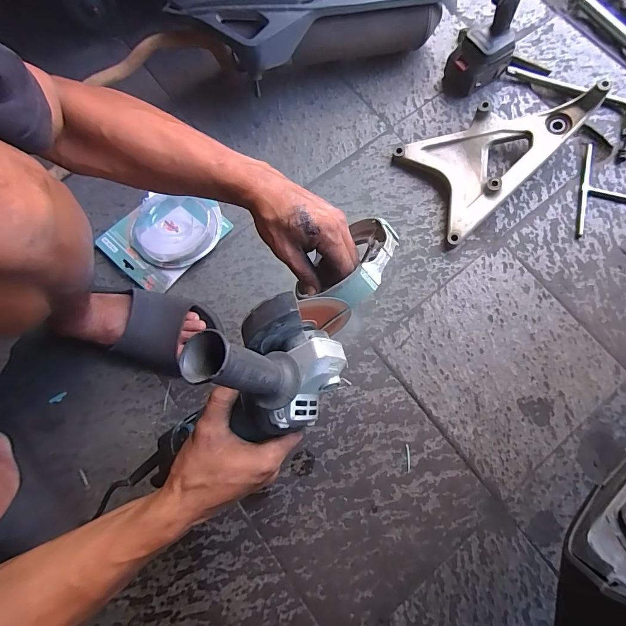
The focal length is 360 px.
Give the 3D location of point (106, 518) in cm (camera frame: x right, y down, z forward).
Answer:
(-18.2, 18.1, 34.7)

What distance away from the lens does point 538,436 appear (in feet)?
1.787

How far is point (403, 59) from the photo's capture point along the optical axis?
2.292ft

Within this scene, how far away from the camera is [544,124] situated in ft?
1.959

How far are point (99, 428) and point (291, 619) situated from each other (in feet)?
1.278

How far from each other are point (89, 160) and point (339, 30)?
494 millimetres

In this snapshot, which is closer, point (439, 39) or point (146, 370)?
point (146, 370)

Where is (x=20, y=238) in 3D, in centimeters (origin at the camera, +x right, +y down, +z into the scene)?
(-18.6, -4.9, 24.1)

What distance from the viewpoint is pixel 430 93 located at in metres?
0.684

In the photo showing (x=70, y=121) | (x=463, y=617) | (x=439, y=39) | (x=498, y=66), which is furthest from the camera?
(x=439, y=39)

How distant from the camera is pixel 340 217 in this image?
1.164 ft

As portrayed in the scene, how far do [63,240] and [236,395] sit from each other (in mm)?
187

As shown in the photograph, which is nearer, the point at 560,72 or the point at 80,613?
the point at 80,613

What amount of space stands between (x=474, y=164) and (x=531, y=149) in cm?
10.1

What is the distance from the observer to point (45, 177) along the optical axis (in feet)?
0.865

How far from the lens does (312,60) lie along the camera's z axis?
643 millimetres

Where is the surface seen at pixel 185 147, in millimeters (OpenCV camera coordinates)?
(-123, -163, 352)

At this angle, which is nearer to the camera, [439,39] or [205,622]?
[205,622]

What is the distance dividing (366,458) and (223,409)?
30.7cm

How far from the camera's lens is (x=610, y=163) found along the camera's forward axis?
622mm

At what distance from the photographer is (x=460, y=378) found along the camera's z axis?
1.869 feet

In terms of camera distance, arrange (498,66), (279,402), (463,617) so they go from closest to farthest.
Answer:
(279,402), (463,617), (498,66)

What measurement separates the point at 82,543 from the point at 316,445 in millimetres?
310
